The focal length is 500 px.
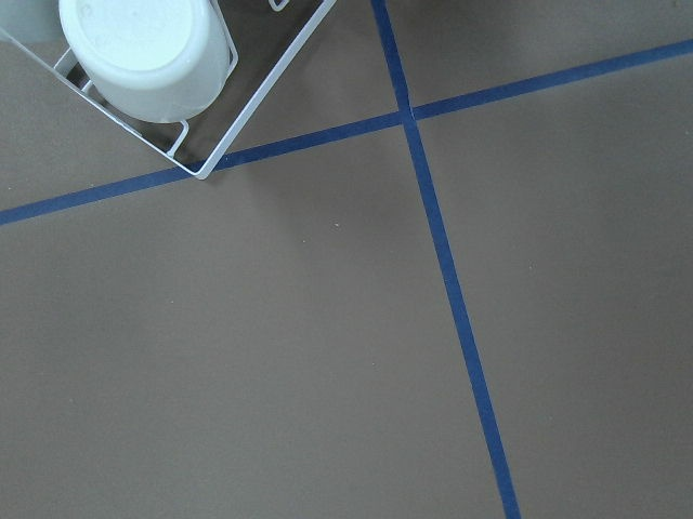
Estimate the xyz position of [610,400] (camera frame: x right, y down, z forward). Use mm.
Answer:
(182, 96, 347)

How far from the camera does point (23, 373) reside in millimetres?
361

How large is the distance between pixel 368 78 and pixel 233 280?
176mm

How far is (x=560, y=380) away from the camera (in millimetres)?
349

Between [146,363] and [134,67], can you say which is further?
[146,363]

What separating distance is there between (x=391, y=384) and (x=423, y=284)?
0.241ft

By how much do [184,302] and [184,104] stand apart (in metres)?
0.161

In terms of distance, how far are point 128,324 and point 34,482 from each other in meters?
0.131

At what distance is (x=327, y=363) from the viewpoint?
0.354m

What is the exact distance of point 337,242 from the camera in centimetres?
35.9

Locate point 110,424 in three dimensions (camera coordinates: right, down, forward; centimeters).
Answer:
(-16.7, 11.6, 35.7)

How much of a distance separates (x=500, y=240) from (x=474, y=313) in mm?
55

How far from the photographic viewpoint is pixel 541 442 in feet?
1.138

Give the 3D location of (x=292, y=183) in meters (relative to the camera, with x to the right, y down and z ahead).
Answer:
(-0.039, -0.057, 0.362)

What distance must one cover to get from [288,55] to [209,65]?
0.145 meters

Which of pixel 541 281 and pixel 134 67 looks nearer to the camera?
pixel 134 67

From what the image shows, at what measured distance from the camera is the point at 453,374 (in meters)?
0.351

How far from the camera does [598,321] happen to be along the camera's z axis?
1.149 feet

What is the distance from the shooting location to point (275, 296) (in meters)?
0.358

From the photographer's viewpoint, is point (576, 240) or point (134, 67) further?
point (576, 240)

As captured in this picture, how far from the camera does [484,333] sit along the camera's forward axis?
0.352 meters
